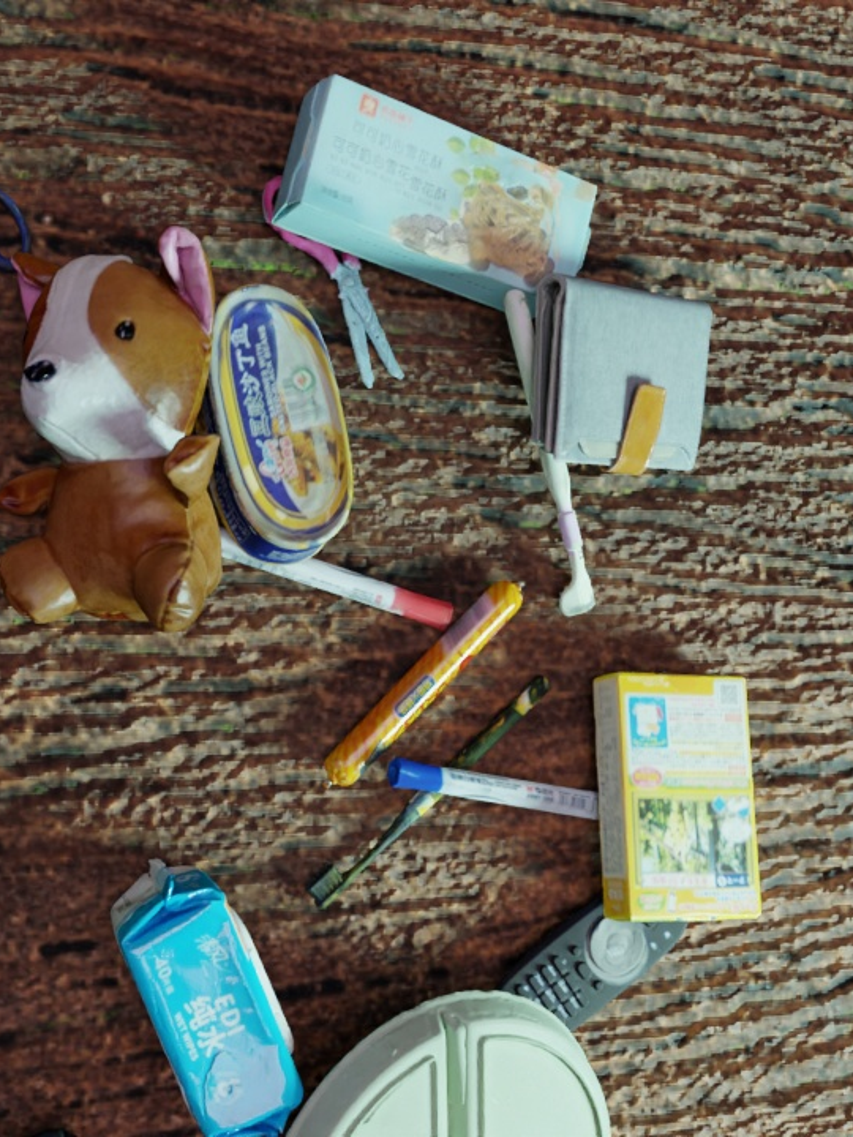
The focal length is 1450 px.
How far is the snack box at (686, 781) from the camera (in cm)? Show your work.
Edge pixels: (672, 673), (683, 921)
Real size parallel to the image plane ≈ 14.3 cm
Size in pixels = √((683 - 672)² + (921 - 673)²) = 248 px
Depth = focal length × real size / size in pixels = 1450 × 14.3 / 248 = 83.6 cm
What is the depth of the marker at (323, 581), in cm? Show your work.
Edge pixels: (220, 545), (452, 619)
Real size parallel to the image plane ≈ 13.7 cm
Size in pixels = √((452 - 220)² + (619 - 545)²) = 244 px
Depth = focal length × real size / size in pixels = 1450 × 13.7 / 244 = 81.4 cm
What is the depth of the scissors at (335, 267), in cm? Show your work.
Edge pixels: (275, 177), (397, 379)
Real size parallel to the image plane ≈ 13.5 cm
Size in pixels = √((397 - 275)² + (379 - 177)²) = 236 px
Depth = focal length × real size / size in pixels = 1450 × 13.5 / 236 = 82.9 cm
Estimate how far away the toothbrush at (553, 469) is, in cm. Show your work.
Edge pixels: (519, 290), (580, 615)
Real size parallel to the image plane ≈ 18.8 cm
Size in pixels = √((580 - 519)² + (615 - 290)²) = 331 px
Depth = focal length × real size / size in pixels = 1450 × 18.8 / 331 = 82.4 cm
